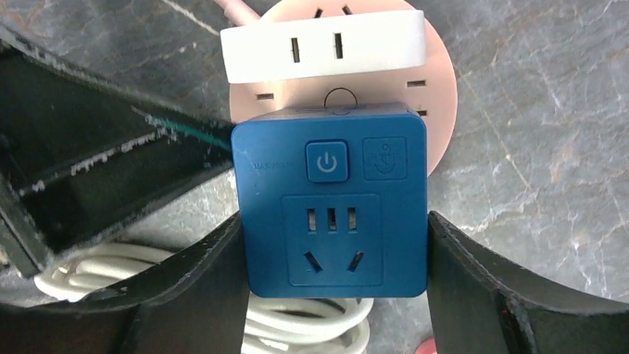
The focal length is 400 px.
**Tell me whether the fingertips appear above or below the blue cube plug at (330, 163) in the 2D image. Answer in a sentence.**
In the 2D image, the fingertips are below the blue cube plug at (330, 163).

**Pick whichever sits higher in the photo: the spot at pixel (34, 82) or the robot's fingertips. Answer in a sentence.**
The spot at pixel (34, 82) is higher in the photo.

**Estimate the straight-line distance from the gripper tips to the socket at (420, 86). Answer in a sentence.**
From the end effector fingertips to the socket at (420, 86) it is 6.8cm.

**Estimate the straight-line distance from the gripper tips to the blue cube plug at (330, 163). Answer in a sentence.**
From the end effector fingertips to the blue cube plug at (330, 163) it is 3.7cm.

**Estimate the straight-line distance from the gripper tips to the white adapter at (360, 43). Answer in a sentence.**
From the end effector fingertips to the white adapter at (360, 43) it is 6.3cm.

